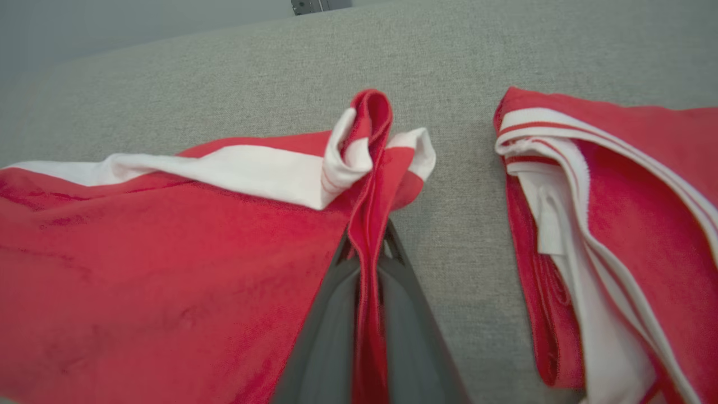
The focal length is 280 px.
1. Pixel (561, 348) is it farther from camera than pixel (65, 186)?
No.
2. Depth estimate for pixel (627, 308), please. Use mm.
94
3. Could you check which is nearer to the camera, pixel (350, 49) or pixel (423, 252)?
pixel (423, 252)
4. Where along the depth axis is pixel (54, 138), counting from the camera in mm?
212
